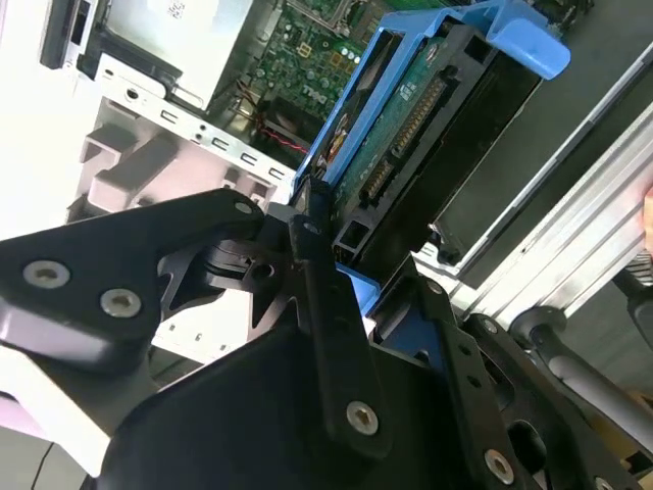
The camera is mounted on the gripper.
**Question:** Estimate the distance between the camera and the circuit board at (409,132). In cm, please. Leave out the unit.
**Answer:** 11.9

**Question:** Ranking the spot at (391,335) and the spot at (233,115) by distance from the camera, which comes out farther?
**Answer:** spot at (233,115)

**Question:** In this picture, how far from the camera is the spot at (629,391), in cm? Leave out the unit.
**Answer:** 195.1

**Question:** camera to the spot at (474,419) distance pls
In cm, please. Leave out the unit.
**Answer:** 7.9

